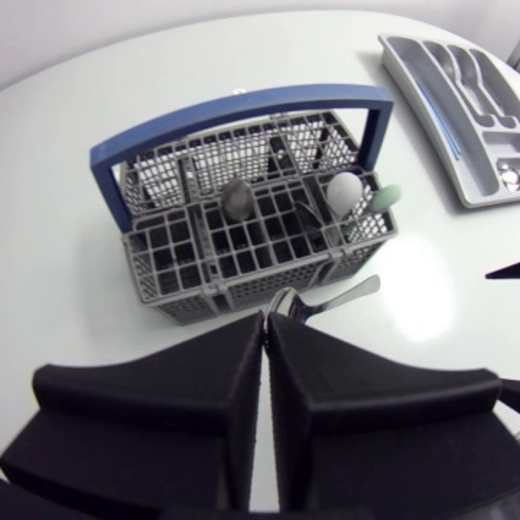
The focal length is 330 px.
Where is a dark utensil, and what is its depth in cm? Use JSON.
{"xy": [239, 200], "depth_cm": 25.1}
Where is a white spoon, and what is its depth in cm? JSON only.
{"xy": [345, 189], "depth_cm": 24.5}
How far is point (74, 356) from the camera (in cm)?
31.8
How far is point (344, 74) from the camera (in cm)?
51.9
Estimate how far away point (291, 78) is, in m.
0.51
